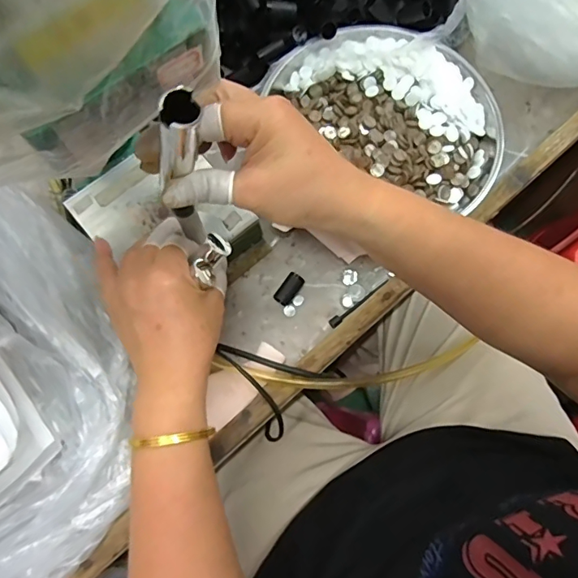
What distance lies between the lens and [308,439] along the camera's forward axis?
51.8cm

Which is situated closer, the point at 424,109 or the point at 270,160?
the point at 270,160

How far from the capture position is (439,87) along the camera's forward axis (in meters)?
0.458

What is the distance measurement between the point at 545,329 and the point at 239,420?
23.7 cm

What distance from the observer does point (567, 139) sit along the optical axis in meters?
0.464

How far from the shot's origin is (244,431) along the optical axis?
1.269 ft

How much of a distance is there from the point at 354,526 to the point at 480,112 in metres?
0.393

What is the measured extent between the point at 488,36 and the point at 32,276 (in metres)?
0.473

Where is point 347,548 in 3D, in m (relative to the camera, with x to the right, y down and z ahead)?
(0.043, 0.191, 0.350)

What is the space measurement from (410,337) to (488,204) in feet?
0.571

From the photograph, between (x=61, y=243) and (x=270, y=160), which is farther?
(x=61, y=243)

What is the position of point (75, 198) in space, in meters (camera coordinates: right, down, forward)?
(-0.186, -0.079, 0.415)

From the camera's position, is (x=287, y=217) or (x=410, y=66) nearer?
(x=287, y=217)

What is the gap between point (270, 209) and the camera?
27.5 centimetres

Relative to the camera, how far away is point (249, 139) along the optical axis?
0.262 metres

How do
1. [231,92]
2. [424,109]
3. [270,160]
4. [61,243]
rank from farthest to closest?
1. [424,109]
2. [61,243]
3. [231,92]
4. [270,160]

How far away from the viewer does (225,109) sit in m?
0.258

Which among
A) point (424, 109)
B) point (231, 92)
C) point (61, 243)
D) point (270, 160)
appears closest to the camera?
point (270, 160)

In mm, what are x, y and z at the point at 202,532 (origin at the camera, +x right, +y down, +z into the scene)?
(-54, 152, 297)

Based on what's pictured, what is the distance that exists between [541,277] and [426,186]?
6.45 inches

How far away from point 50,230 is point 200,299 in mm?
172

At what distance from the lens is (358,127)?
0.453 meters

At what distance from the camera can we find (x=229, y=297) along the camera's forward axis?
0.443m
